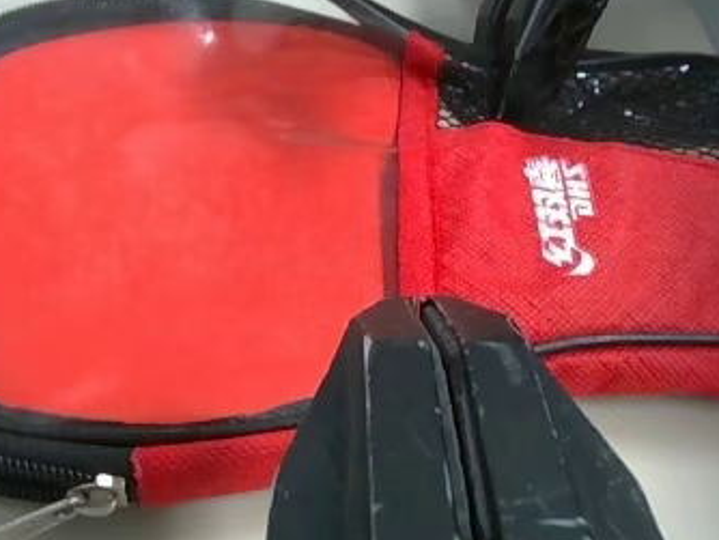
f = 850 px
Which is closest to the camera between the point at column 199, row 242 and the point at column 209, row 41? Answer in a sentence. When the point at column 199, row 242 and the point at column 209, row 41 are compared by distance to the camera, the closer is the point at column 199, row 242.
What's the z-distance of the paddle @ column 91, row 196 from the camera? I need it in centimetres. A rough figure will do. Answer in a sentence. Looking through the camera, the paddle @ column 91, row 196 is about 22 cm away.
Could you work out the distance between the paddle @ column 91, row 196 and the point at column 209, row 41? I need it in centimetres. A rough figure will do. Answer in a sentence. The actual distance between the paddle @ column 91, row 196 and the point at column 209, row 41 is close to 7 cm.
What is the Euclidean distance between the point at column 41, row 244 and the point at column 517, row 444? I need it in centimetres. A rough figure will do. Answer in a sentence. The straight-line distance between the point at column 41, row 244 and the point at column 517, row 444 is 17 cm.
